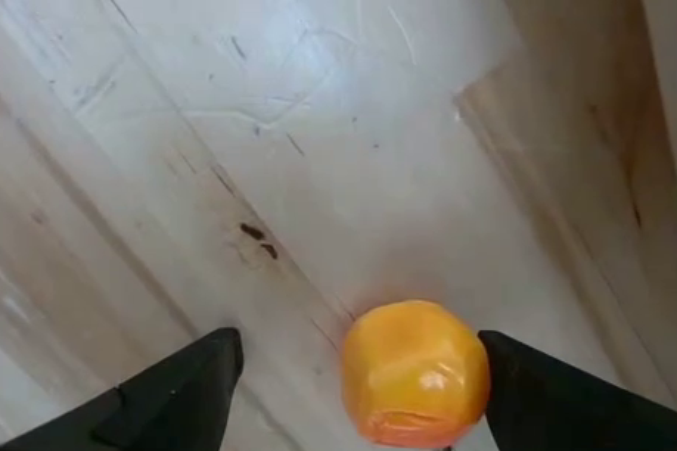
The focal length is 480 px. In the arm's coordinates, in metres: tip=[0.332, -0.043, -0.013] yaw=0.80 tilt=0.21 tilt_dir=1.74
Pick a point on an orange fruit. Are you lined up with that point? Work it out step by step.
Orange fruit: at (416, 369)
Going straight down, the gripper lands at: (356, 347)
Error right in the image ≈ 0.007 m
Error up in the image ≈ 0.004 m
Image right, in the arm's axes = (cos(yaw), sin(yaw)) = (cos(0.80), sin(0.80)) = (0.697, 0.717)
Image up, in the arm's axes = (-sin(yaw), cos(yaw)) = (-0.717, 0.697)
Move = error right × image right + error up × image up = 0.007 × (0.697, 0.717) + 0.004 × (-0.717, 0.697) = (0.002, 0.008) m
Target = tip + move = (0.332, -0.043) + (0.002, 0.008) = (0.334, -0.035) m
Length of the move = √(0.002² + 0.008²) = 0.008 m
Lined up (within 0.02 m)? 0.008 < 0.02, so yes
